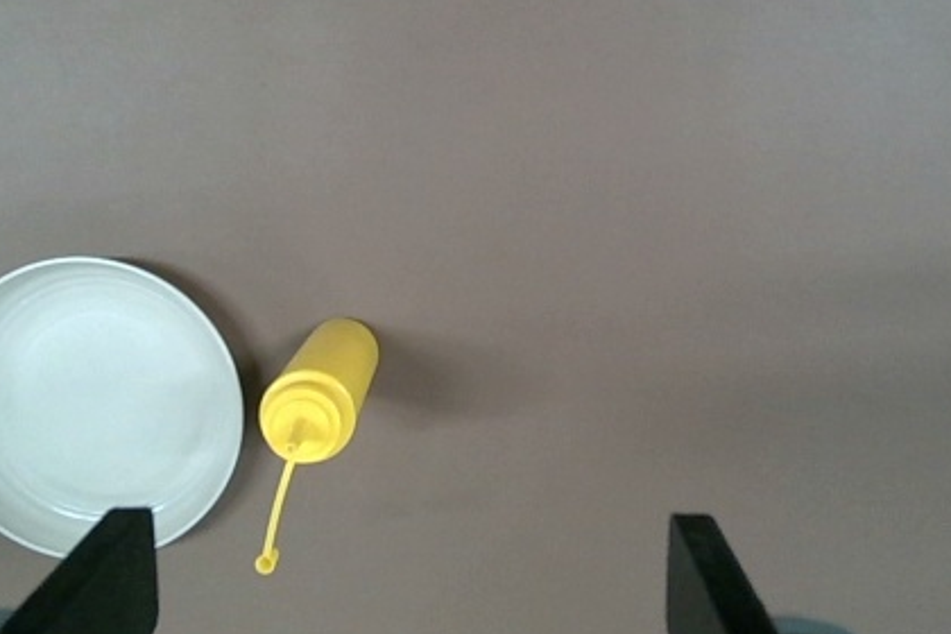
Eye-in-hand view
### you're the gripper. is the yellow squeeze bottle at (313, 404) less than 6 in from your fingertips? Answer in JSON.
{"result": false}

